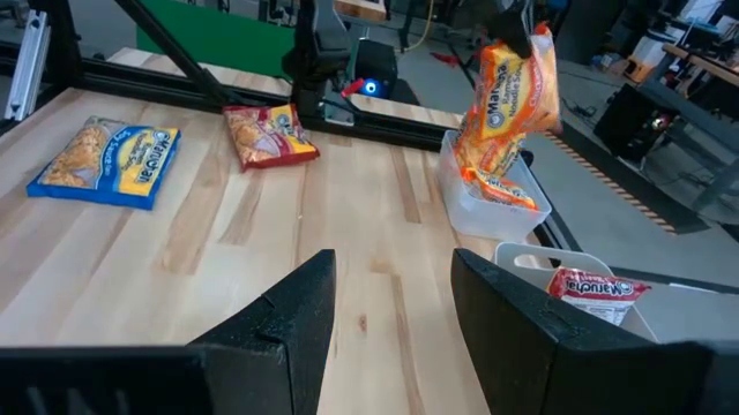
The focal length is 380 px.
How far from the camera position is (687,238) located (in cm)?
252.6

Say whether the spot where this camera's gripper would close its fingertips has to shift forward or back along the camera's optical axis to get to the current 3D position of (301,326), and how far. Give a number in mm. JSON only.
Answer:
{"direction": "back", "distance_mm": 42}

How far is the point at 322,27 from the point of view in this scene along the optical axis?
545 mm

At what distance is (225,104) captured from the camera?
613 mm

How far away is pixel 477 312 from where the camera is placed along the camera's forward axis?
0.292 ft

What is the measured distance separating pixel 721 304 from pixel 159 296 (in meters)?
2.735

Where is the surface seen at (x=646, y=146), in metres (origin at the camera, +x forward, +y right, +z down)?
(3.328, 2.477, -0.537)

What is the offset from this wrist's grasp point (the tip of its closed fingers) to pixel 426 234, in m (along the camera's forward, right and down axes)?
(0.400, 0.069, 0.018)

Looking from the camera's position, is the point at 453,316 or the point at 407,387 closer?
the point at 407,387

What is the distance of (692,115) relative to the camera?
9.741 ft

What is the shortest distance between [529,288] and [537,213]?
460mm

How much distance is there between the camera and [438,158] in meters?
0.680

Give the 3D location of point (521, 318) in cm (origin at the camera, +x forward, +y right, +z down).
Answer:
(7.0, 2.9, 2.1)

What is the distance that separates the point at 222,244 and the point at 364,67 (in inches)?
74.65

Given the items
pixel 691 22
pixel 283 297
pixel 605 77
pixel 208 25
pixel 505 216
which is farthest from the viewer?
pixel 605 77

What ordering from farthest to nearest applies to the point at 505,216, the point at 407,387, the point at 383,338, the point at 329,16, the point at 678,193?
the point at 678,193
the point at 329,16
the point at 505,216
the point at 383,338
the point at 407,387

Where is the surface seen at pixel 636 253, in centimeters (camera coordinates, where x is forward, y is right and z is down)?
(224.1, 161.1, 27.5)

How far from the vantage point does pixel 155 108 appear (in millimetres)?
583

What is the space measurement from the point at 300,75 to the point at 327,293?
0.559 metres

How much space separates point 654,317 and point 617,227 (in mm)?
758

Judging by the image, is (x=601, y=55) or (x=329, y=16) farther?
(x=601, y=55)

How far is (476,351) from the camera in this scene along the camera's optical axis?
90 millimetres

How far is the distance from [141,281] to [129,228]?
2.95 inches

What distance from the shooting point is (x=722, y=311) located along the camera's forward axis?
1.986 m

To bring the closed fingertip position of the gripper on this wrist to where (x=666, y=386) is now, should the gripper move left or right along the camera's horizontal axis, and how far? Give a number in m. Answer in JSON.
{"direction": "right", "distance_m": 0.023}

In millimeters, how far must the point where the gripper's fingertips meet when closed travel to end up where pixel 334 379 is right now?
260

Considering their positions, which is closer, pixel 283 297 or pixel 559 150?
pixel 283 297
